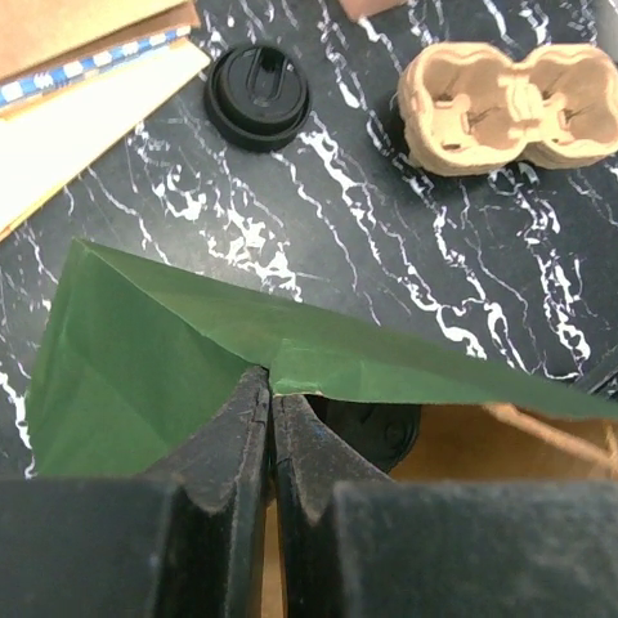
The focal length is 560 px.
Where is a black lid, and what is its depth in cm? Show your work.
Location: (255, 86)
Edges: (238, 146), (277, 49)
Span in pixels = √((277 - 238)² + (146 - 49)²) = 105 px
Physical span ≈ 8.5 cm
Depth = focal length × physical span / span in pixels = 560 × 8.5 / 105 = 45.3 cm
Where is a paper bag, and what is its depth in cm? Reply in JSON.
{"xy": [157, 331], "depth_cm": 18.2}
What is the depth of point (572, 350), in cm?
53.5
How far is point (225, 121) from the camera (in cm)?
44.7
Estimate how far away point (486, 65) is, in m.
0.47
